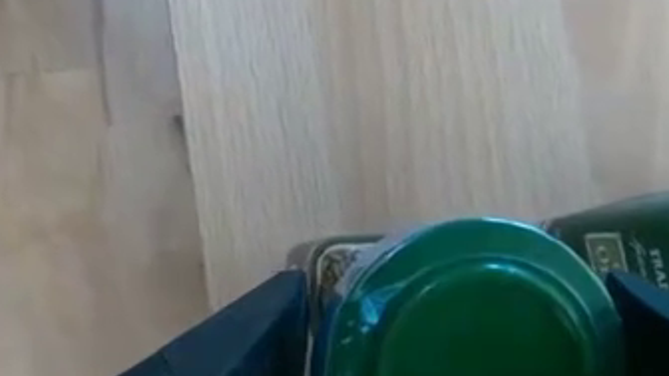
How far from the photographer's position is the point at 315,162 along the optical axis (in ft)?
0.635

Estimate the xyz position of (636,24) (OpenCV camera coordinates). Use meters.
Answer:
(0.103, -0.056, 0.210)

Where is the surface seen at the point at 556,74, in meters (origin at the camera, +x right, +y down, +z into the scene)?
(0.073, -0.037, 0.205)

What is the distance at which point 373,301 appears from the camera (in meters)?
0.087

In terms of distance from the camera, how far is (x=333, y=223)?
19.2cm

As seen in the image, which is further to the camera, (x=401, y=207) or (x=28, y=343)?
(x=28, y=343)

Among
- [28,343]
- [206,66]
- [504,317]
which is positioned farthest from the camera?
[28,343]

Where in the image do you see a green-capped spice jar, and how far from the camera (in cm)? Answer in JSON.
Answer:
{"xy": [470, 369], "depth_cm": 8.6}

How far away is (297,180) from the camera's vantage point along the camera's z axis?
19.2cm

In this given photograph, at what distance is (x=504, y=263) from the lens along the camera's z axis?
86mm

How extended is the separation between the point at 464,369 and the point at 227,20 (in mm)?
141

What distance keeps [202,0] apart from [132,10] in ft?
0.175

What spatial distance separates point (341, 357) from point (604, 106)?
0.156 metres

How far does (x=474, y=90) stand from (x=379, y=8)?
3.9 centimetres

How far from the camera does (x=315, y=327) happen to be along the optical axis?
0.104 m

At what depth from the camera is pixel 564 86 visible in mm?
204

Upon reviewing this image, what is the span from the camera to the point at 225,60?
0.636 ft

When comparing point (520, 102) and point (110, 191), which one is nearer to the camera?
point (520, 102)
